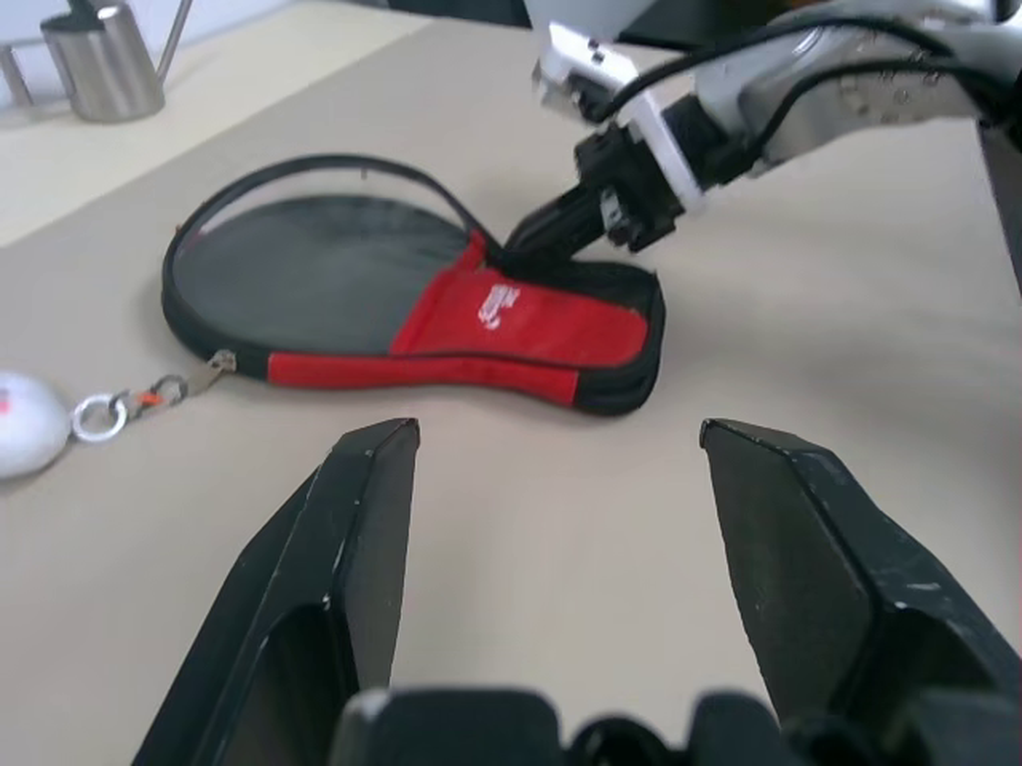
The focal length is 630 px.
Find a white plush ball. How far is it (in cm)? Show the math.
Pixel: (34, 415)
Edge pixels: (35, 380), (35, 469)
Apparent size = 469 - 380 = 89 px
Actual size ≈ 3.9 cm
Distance from the camera = focal length · actual size / apparent size = 630 · 3.9 / 89 = 27.6 cm
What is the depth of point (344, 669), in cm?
6.3
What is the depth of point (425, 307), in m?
0.33
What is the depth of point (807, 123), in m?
0.28
